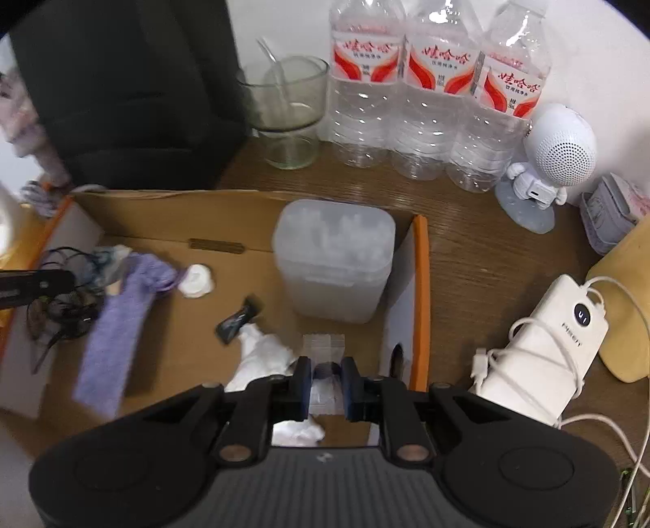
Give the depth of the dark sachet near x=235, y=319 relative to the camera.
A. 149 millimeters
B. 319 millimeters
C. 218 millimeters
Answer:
C. 218 millimeters
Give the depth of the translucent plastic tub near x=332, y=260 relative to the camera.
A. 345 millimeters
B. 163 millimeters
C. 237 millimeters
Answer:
B. 163 millimeters
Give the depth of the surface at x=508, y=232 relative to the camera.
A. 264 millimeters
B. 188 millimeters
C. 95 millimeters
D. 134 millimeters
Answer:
A. 264 millimeters
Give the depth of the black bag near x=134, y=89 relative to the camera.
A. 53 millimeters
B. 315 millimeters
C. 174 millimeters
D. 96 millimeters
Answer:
C. 174 millimeters
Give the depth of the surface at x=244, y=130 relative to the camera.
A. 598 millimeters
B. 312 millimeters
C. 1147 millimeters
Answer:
B. 312 millimeters
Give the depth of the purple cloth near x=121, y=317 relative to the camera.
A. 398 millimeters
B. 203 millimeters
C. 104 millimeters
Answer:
B. 203 millimeters
